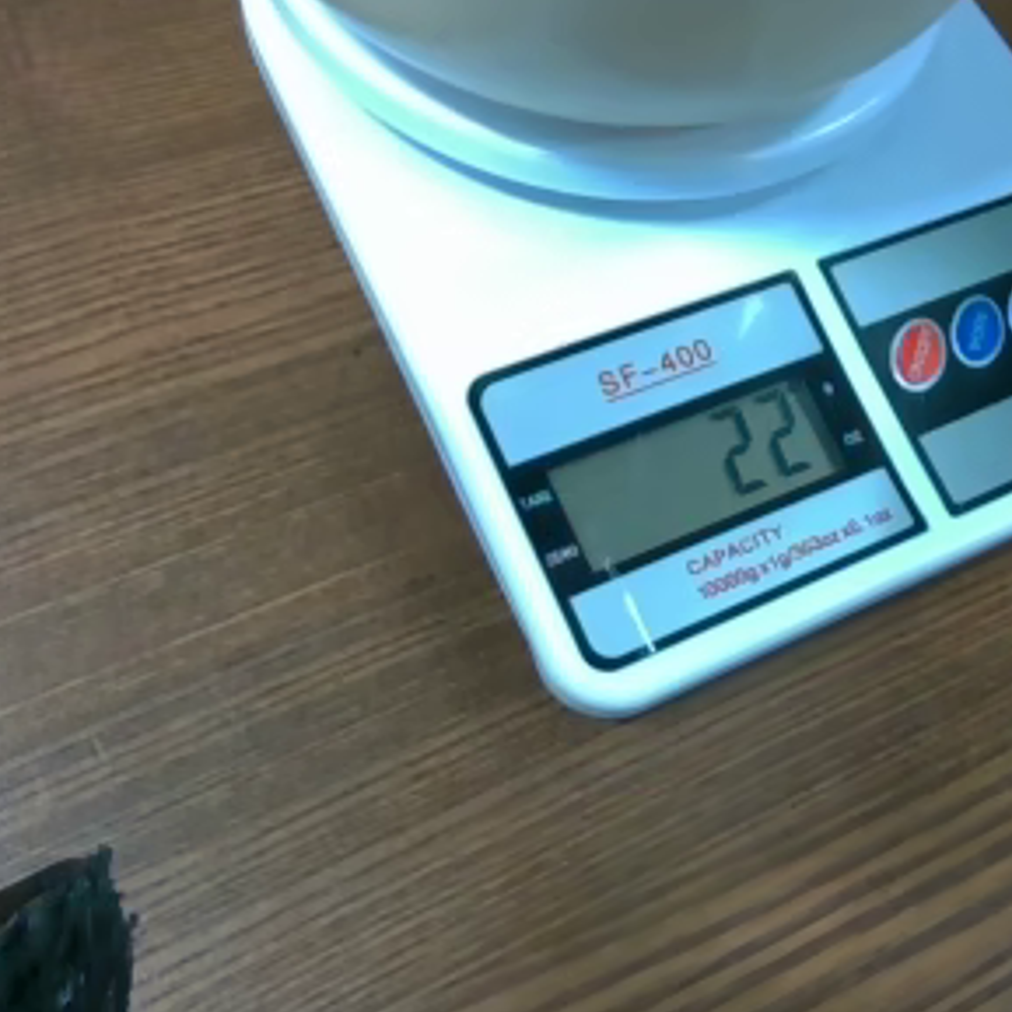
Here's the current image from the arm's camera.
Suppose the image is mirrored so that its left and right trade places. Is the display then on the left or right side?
left
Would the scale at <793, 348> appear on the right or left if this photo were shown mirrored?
left
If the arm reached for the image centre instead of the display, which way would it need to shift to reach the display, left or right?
right
